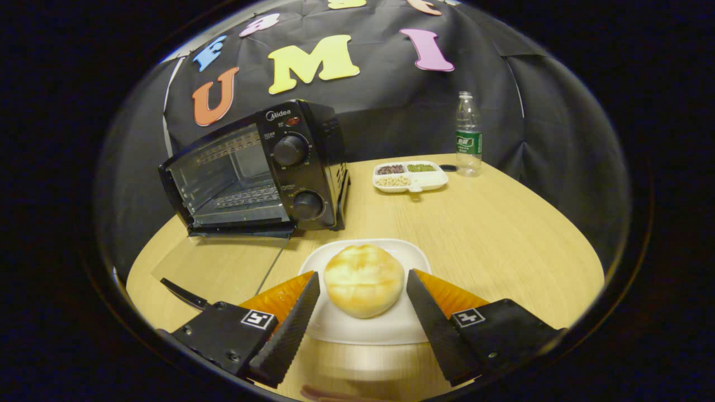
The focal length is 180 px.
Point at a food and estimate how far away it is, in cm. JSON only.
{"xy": [398, 180], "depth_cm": 38.7}
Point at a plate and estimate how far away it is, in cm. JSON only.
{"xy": [393, 328], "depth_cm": 12.4}
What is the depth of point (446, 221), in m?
0.255
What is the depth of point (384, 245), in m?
0.226
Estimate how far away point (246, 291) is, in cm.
18.0
